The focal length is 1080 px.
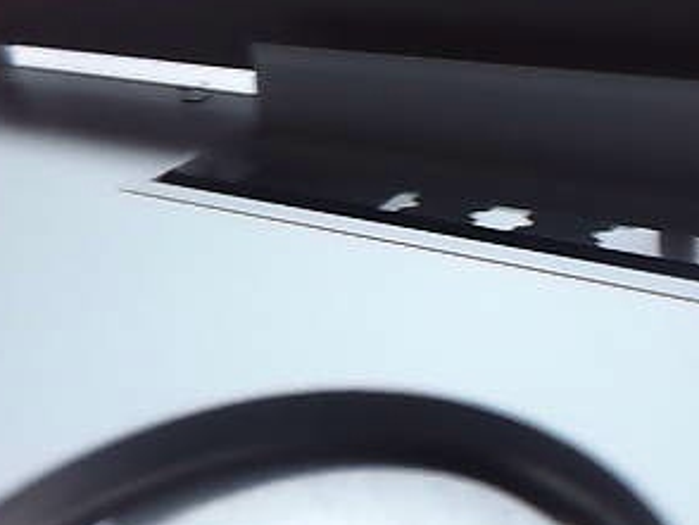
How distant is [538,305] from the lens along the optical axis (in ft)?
1.439

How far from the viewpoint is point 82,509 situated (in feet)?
1.114

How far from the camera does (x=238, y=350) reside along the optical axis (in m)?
0.438

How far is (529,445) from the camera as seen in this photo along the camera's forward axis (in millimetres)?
337

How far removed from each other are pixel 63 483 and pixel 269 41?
409 mm

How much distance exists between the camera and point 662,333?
404 millimetres

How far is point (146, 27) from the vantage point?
75.1 cm

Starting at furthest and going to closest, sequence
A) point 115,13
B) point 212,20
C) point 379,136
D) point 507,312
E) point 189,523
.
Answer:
point 115,13 > point 212,20 > point 379,136 > point 507,312 > point 189,523

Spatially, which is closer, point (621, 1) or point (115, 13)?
point (621, 1)

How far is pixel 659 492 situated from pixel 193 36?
50.0cm

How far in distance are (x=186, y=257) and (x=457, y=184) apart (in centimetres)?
14.3

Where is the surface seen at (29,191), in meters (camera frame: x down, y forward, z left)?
(-0.040, 0.638, 0.179)

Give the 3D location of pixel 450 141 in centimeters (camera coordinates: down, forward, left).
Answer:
(-6.7, 59.3, -5.5)

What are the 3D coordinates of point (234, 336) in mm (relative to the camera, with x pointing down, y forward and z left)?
(30, 449, 47)

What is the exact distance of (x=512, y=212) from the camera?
0.520m

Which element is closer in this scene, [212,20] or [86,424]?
[86,424]

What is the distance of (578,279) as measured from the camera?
453 mm

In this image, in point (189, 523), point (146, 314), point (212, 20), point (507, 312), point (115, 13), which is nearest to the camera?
point (189, 523)

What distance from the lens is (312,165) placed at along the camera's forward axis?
2.025 ft

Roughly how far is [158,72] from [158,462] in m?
0.483

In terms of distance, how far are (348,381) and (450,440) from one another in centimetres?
7.1

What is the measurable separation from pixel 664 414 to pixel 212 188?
1.046 feet

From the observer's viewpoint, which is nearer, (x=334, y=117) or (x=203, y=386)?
(x=203, y=386)
